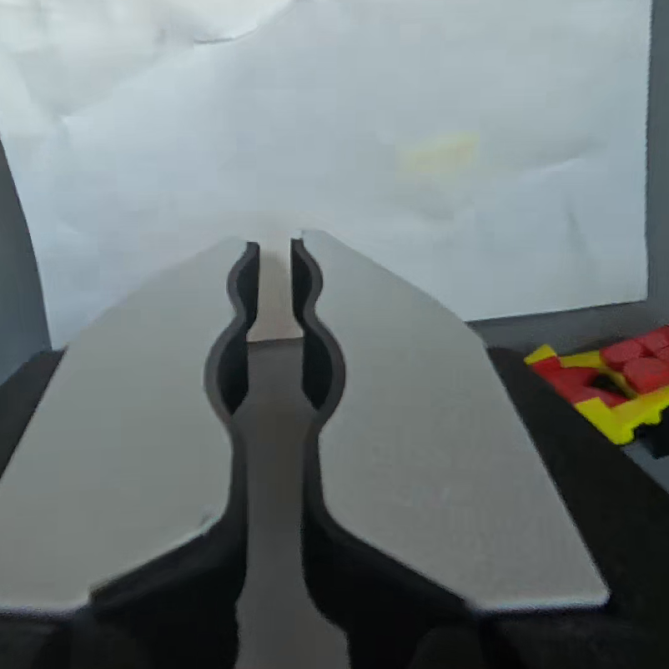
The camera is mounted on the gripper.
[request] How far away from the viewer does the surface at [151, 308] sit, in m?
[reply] Roughly 0.102 m.
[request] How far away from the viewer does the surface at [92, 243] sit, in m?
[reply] Roughly 0.159 m.
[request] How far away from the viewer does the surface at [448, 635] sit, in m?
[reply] Roughly 0.064 m.
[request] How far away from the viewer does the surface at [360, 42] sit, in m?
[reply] Roughly 0.157 m.
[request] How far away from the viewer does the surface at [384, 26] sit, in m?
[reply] Roughly 0.157 m.
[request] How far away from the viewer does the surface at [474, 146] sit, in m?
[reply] Roughly 0.168 m.
